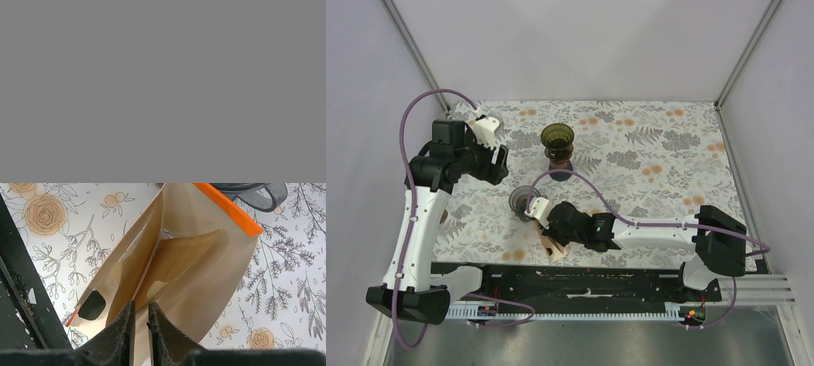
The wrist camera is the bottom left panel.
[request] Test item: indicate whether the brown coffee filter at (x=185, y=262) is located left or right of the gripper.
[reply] right
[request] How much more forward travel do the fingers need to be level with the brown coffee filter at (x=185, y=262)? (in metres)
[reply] 0.016 m
